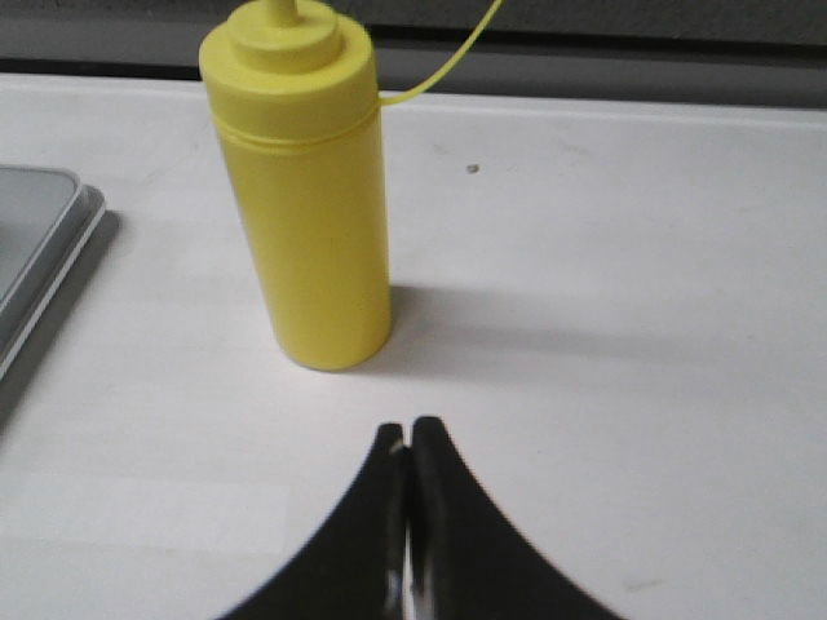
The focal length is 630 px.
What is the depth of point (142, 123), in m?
0.47
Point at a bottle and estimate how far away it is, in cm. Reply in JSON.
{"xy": [288, 67], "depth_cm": 20.4}
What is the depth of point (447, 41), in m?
0.48
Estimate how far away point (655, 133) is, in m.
0.46
